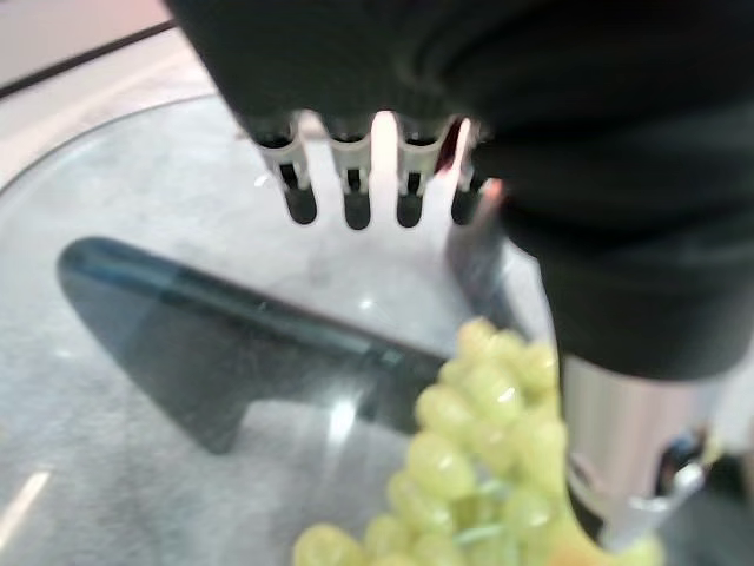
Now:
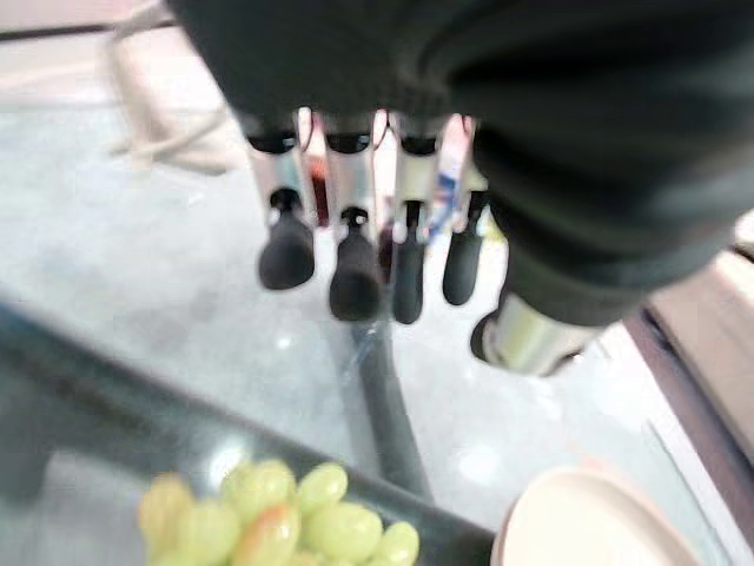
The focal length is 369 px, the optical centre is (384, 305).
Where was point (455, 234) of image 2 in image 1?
moved
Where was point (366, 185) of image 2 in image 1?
moved
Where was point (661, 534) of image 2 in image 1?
out of view
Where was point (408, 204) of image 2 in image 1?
moved
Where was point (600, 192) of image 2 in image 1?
on the gripper
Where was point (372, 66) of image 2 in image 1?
on the gripper
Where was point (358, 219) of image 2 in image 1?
on the gripper
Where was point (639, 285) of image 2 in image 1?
on the gripper
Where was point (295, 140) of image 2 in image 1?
on the gripper
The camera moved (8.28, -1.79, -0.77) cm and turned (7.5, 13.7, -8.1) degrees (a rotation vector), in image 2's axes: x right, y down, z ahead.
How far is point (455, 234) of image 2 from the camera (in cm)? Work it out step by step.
Same point in image 1: it moved, so can't triangulate
Depth: about 13.5 cm
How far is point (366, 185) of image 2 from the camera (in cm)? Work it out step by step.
Same point in image 1: it moved, so can't triangulate
Depth: about 13.4 cm
